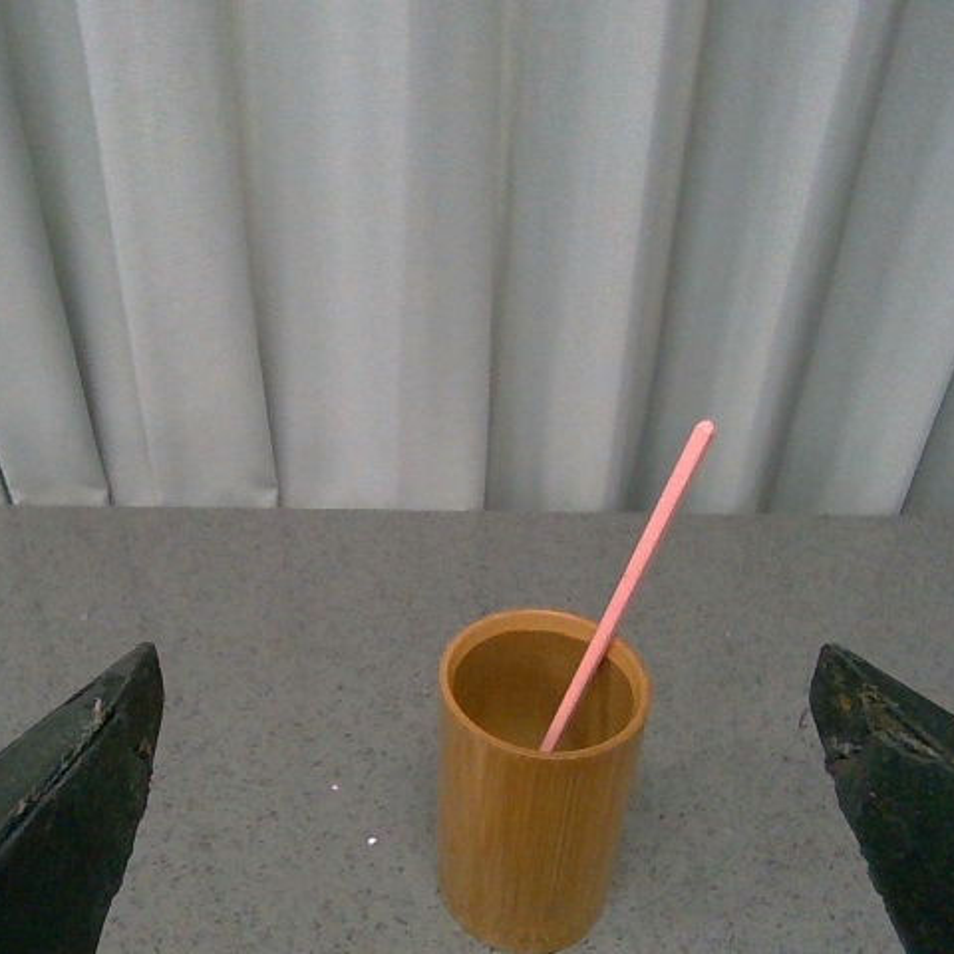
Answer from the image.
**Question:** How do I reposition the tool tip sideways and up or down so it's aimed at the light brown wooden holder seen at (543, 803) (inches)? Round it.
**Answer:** You'd go 2 inches right and 7 inches down.

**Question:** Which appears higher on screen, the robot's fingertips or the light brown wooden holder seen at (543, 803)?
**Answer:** In the shot, the robot's fingertips appear higher than the light brown wooden holder seen at (543, 803).

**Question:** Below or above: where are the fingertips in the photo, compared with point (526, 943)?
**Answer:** The fingertips appear above point (526, 943) in the photo.

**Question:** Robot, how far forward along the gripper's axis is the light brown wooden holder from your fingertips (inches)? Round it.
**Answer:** 5 inches ahead.

